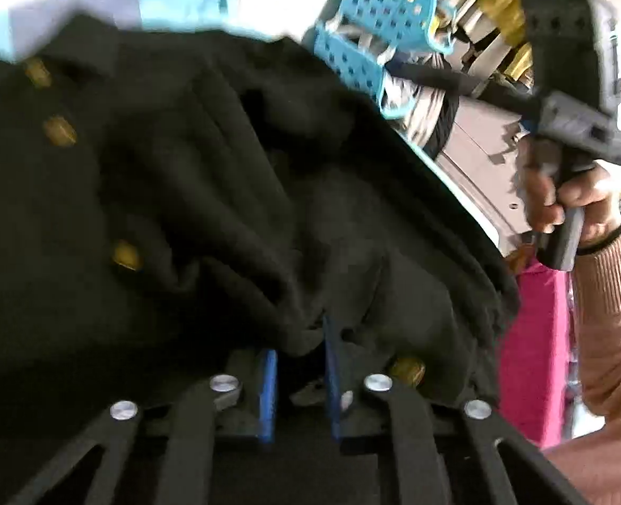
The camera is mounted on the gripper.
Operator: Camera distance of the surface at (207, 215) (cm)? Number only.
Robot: 13.1
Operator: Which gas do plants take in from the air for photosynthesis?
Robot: Carbon dioxide
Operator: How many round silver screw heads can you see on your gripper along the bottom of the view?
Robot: Four
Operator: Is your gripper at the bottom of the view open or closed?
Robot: It is partly open, with a gap between its two blue-edged fingers.
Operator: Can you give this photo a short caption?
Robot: A robot gripper reaches into a dark garment with gold-coloured buttons while a person holds another gripper nearby.
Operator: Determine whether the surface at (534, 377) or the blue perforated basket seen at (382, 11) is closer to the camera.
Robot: blue perforated basket seen at (382, 11)
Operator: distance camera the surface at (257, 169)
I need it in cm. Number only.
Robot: 15.8
